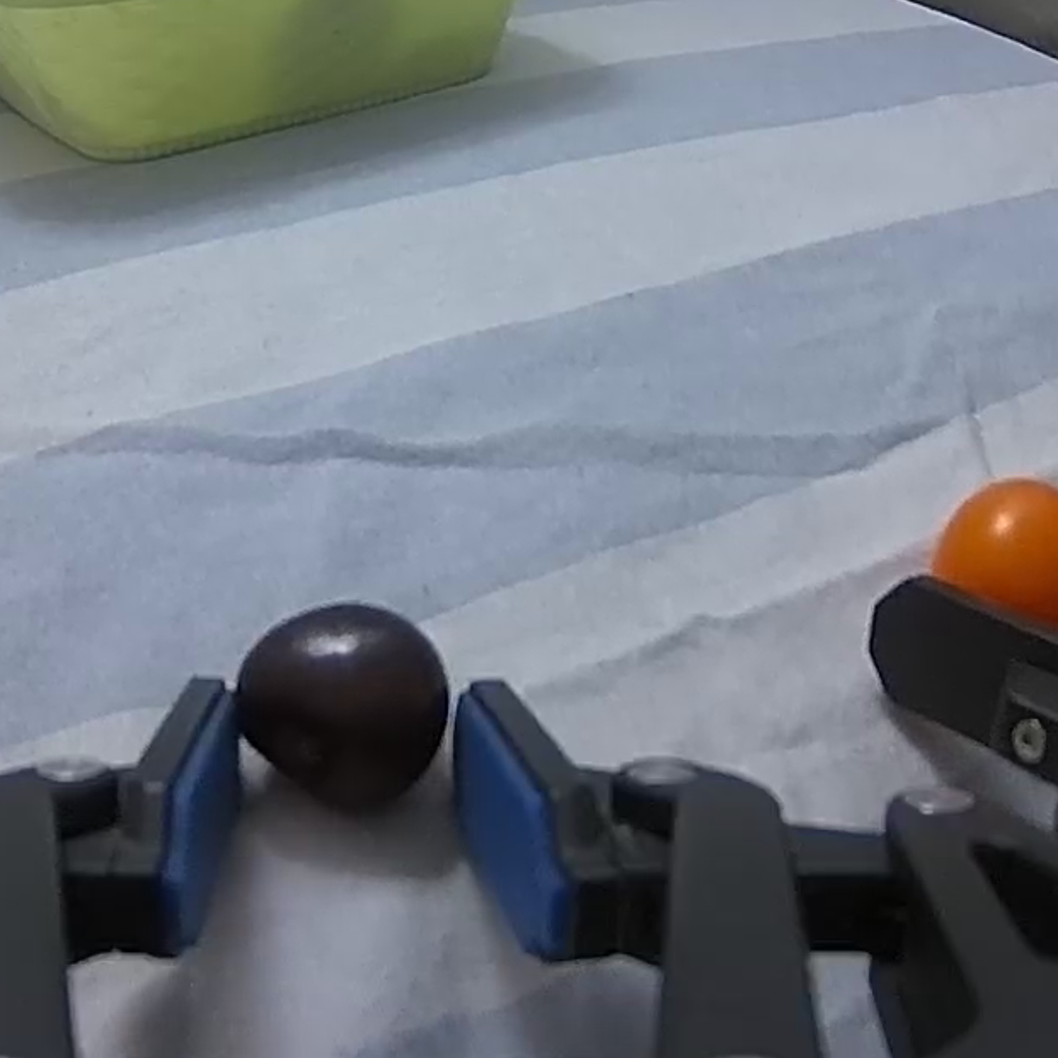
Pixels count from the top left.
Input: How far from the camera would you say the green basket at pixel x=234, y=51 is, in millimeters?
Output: ~306 millimeters.
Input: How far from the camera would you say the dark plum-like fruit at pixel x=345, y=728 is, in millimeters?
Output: ~142 millimeters.
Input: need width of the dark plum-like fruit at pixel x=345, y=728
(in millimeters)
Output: ~25 millimeters.
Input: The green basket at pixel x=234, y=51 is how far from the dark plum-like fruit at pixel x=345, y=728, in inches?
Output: ~8.3 inches.
